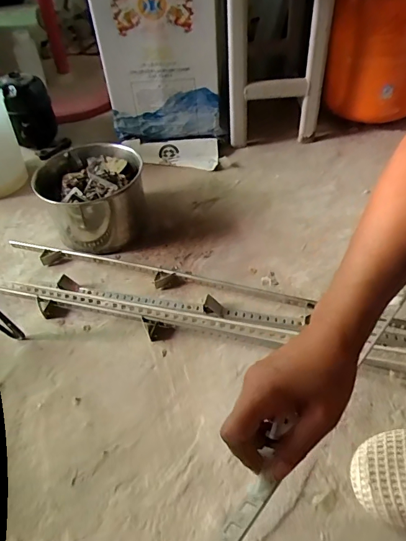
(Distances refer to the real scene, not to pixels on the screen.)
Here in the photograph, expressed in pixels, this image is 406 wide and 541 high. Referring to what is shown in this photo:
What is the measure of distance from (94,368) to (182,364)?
0.417 ft

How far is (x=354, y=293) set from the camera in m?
0.338

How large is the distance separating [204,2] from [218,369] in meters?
0.674

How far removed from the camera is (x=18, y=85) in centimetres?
91.9

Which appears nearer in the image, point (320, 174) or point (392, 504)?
point (392, 504)

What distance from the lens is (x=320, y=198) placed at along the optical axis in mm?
854

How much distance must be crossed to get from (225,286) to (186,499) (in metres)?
0.316

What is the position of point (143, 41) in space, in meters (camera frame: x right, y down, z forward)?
(-0.120, -0.458, 0.823)

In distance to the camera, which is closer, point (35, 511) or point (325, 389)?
point (325, 389)

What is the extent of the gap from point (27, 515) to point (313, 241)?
60.0 centimetres

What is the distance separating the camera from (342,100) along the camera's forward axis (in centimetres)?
97.9

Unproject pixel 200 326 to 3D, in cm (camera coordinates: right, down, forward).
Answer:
(-0.4, 8.5, 62.4)

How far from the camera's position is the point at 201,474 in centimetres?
49.5

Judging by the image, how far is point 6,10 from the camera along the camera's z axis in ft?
5.280

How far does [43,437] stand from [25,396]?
0.241 feet

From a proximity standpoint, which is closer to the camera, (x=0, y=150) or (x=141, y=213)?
(x=141, y=213)

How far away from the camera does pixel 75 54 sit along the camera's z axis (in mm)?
1350

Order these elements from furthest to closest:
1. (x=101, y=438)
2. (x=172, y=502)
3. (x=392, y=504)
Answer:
(x=101, y=438) → (x=172, y=502) → (x=392, y=504)

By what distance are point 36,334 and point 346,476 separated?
0.476 m

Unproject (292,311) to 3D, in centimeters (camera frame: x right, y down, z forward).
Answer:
(14.0, 6.5, 64.8)

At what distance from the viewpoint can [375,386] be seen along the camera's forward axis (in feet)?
1.876

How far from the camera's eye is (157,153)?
96.5 cm

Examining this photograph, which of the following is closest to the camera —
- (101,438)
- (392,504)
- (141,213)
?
(392,504)
